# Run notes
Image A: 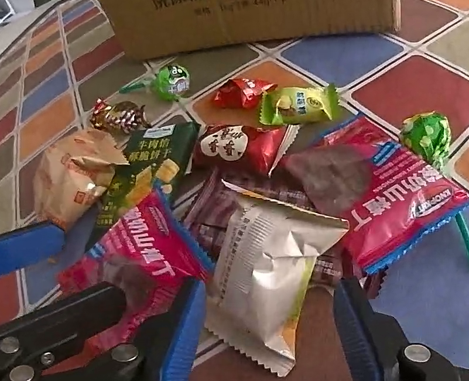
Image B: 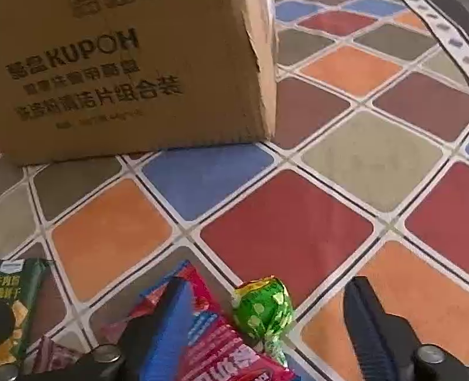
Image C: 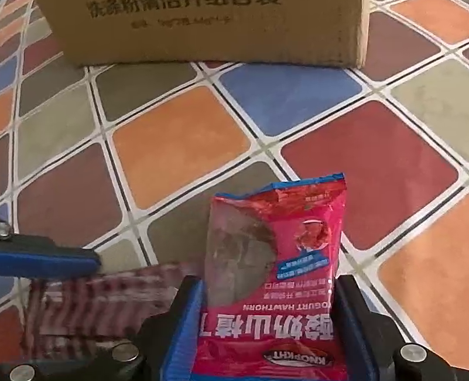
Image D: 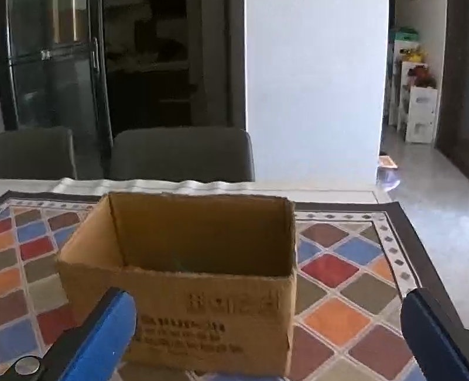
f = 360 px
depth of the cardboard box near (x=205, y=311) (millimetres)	307
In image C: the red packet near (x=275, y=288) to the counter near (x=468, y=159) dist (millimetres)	120
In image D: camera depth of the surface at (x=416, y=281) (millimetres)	470
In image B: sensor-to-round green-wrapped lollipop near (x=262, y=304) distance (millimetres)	130
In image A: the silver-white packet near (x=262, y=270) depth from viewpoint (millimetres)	114
